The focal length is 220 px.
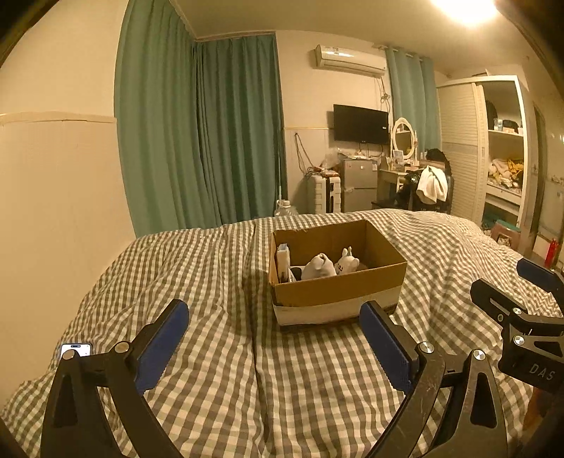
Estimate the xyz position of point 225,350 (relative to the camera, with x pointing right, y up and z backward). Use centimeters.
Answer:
(-6.5, -14.4, -24.5)

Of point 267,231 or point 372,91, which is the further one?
point 372,91

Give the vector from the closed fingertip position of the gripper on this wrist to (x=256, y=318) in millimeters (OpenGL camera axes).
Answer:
(-32, -98, -209)

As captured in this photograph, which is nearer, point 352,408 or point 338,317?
point 352,408

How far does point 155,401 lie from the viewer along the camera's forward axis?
144 millimetres

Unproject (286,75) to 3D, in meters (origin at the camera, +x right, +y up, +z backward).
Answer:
(0.106, 1.716, -1.814)

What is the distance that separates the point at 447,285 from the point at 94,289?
2.539 feet

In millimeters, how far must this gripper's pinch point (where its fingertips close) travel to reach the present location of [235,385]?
161

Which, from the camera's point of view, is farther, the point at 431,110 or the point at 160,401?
the point at 431,110

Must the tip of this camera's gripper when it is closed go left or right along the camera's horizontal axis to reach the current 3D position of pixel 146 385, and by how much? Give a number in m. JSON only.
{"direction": "left", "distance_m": 0.052}

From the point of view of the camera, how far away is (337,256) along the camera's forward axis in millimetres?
451

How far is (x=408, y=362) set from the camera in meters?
0.063

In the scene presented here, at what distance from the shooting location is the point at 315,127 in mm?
2038

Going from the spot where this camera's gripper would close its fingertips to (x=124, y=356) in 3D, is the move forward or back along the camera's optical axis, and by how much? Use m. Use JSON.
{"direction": "back", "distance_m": 0.071}

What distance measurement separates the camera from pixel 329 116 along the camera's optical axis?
6.543 feet

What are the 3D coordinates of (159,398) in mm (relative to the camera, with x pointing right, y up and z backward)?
(-117, -162, -149)

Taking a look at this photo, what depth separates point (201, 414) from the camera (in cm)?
14.9

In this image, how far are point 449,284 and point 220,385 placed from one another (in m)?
0.424

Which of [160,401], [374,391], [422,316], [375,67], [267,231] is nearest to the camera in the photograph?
[160,401]

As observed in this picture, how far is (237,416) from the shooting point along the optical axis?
0.165 meters

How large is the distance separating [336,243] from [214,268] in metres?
0.258

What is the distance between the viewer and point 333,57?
5.286 feet

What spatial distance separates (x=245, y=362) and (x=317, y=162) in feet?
7.247

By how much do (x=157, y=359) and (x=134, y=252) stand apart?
595mm

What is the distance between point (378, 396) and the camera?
0.652 feet

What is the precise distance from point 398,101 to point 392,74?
0.363 metres

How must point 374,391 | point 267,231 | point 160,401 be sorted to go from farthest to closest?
point 267,231
point 374,391
point 160,401
